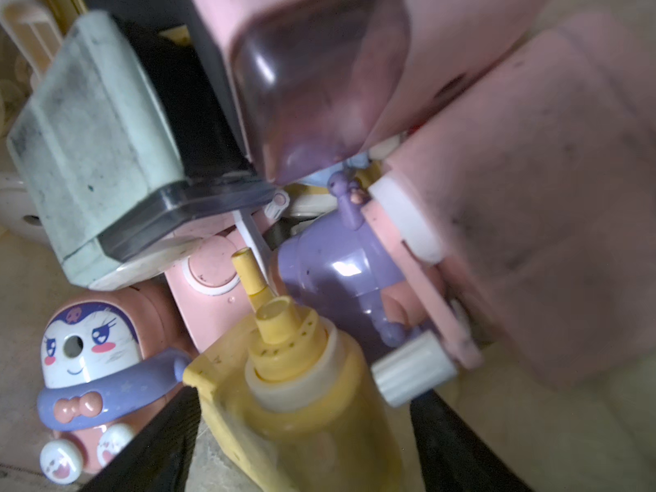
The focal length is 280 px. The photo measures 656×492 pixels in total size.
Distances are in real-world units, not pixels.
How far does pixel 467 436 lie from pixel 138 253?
0.364 feet

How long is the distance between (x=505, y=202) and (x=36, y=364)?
20.2cm

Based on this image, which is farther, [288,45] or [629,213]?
[629,213]

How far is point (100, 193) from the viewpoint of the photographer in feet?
0.251

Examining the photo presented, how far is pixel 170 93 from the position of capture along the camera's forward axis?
0.074 meters

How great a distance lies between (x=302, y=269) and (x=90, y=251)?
0.255ft

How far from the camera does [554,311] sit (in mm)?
76

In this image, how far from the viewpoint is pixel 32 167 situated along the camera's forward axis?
0.086m

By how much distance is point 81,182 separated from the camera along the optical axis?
0.078 m

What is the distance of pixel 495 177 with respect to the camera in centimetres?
7.5

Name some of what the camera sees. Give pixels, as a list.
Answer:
- crank sharpener (289, 383)

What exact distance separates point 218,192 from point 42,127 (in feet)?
0.191

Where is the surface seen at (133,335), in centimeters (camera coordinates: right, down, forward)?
(-9.2, 3.9, 12.3)

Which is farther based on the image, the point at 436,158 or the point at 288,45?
the point at 436,158

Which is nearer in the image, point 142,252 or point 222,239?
point 142,252

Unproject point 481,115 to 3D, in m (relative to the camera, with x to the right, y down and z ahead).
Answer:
(0.040, -0.032, 0.076)

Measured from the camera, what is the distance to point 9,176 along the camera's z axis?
109 millimetres

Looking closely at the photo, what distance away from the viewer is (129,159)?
0.228 ft
